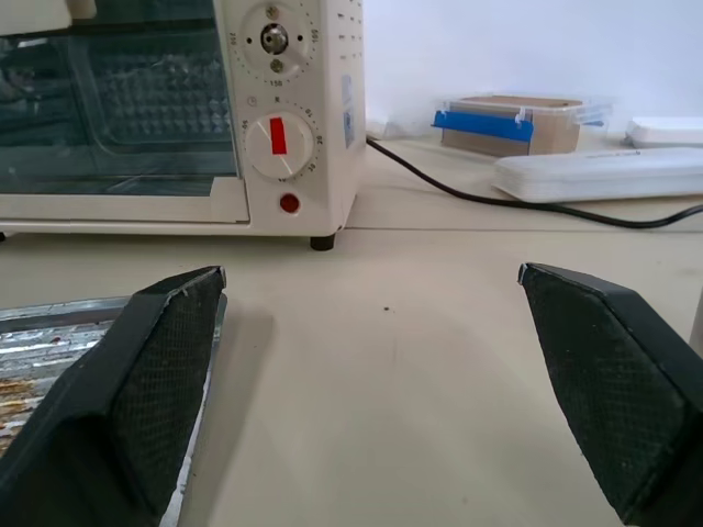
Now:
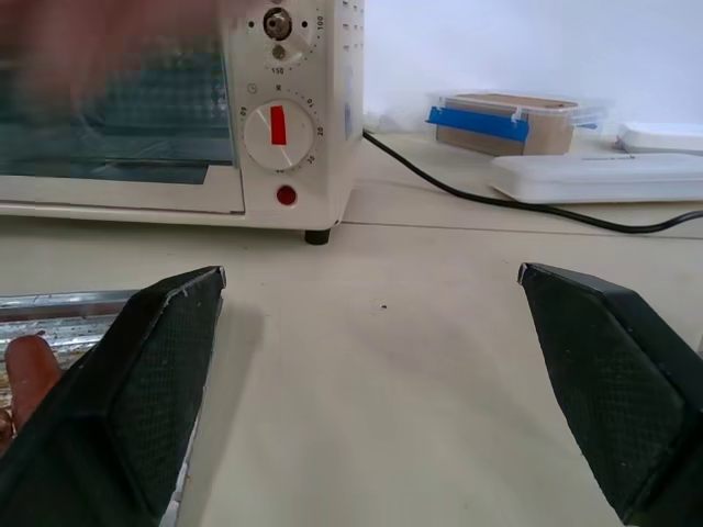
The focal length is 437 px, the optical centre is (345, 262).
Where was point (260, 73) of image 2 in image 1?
[260, 86]
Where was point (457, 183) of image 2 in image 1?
[461, 186]
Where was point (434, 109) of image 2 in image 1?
[439, 113]
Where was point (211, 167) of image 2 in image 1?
[216, 179]
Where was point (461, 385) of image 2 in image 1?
[461, 383]
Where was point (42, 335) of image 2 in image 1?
[57, 341]
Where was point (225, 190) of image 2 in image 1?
[230, 200]
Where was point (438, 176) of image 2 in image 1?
[443, 179]
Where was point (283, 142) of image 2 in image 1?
[284, 151]
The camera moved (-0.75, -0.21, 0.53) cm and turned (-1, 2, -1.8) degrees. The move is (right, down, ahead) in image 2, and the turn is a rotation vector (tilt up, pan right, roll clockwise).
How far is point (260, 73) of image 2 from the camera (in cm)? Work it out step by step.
Match in image 1: (260, 86)
Lens distortion: small
With the camera's turn undone = (260, 86) rotated by (1, -2, 1.8) degrees = (249, 73)
Shift in x = 249 − 260 = -11 px
Pixels from centre = 249 − 345 = -96 px
Depth = (focal length × move right − pixels from centre × move ahead) ÷ shift = (437 × (-0.75) − (-96) × 0.53) ÷ (-11) = (-327.75 − (-50.88)) ÷ (-11) = -276.87 ÷ (-11) = 25.2 cm
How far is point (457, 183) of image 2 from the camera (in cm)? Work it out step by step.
Match in image 1: (461, 186)
Lens distortion: small
With the camera's turn undone = (461, 186) rotated by (1, -2, 1.8) degrees = (448, 182)
Shift in x = 448 − 457 = -9 px, too small to triangulate
Depth ≈ 43.5 cm
